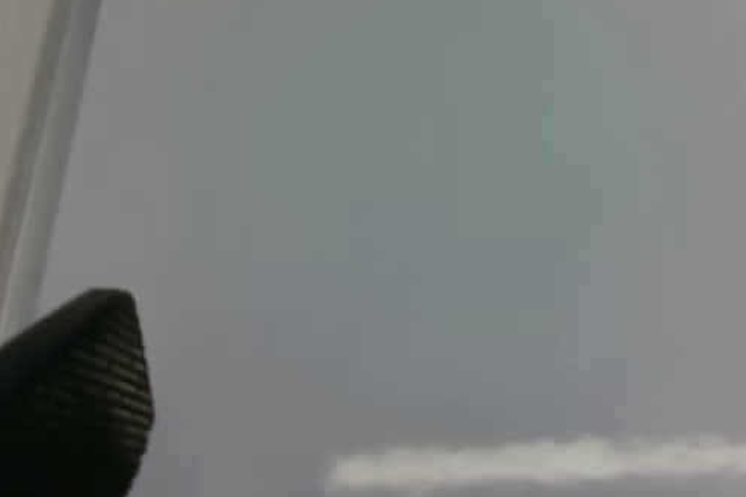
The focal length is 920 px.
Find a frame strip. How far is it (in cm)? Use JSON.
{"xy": [70, 49], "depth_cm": 43.0}
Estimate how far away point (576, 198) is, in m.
0.395
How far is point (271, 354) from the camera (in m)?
0.374
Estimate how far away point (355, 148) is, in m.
0.407
